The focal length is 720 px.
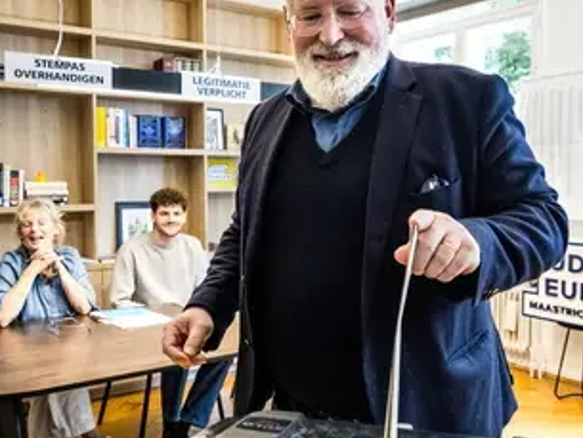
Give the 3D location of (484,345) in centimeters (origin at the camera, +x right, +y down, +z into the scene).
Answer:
(31, 20, 113)

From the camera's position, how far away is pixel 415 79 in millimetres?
1207

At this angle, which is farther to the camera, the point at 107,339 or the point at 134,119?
the point at 134,119

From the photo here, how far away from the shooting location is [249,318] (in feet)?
4.02

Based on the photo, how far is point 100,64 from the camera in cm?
378

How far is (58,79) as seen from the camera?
3.64 meters

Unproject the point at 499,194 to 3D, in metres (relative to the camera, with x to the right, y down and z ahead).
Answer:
(0.33, -0.04, 1.13)

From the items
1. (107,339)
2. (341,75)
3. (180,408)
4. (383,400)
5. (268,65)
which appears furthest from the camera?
(268,65)

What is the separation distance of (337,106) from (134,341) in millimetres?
1676

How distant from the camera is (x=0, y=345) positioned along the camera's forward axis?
2.62m

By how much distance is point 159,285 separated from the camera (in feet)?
12.1

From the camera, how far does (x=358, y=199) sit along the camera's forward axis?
1.15 m

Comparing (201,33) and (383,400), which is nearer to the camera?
(383,400)

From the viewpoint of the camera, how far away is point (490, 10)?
16.4ft

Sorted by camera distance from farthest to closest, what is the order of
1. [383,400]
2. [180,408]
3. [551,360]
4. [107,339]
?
[551,360]
[180,408]
[107,339]
[383,400]

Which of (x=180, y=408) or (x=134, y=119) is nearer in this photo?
(x=180, y=408)

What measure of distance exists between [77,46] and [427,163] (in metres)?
4.04

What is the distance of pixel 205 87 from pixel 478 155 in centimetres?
314

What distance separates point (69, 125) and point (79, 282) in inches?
67.1

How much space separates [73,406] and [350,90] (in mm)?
2265

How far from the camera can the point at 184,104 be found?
16.8 ft

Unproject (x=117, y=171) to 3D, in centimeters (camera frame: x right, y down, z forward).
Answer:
(-113, -31, 488)

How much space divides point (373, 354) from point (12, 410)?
4.99 ft
